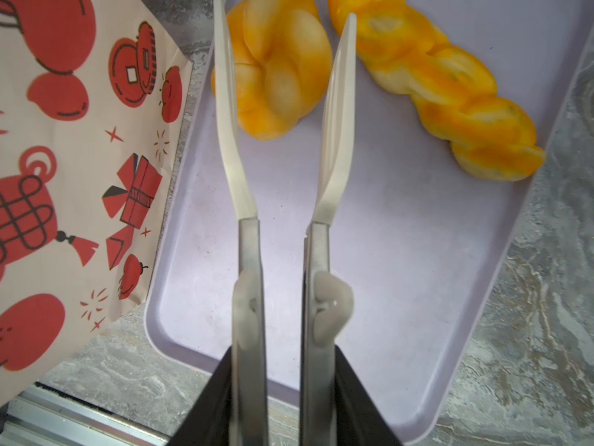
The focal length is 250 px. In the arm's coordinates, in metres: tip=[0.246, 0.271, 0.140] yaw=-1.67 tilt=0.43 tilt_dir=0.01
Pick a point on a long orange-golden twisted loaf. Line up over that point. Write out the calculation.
Long orange-golden twisted loaf: at (442, 88)
Going straight down, the gripper lands at: (299, 362)
Gap right in the image ~ 0.099 m
Gap up in the image ~ 0.134 m
Image right, in the arm's axes = (cos(yaw), sin(yaw)) = (cos(-1.67), sin(-1.67)) = (-0.099, -0.995)
Image up, in the arm's axes = (-sin(yaw), cos(yaw)) = (0.995, -0.099)
Move = gap right * image right + gap up * image up = 0.099 * (-0.099, -0.995) + 0.134 * (0.995, -0.099) = (0.124, -0.112) m
New position = tip + move = (0.246, 0.271) + (0.124, -0.112) = (0.370, 0.159) m
Distance to move = sqrt(0.124**2 + (-0.112)**2) = 0.167 m
Lined up before the move (within 0.02 m)? 0.167 >= 0.02, so no
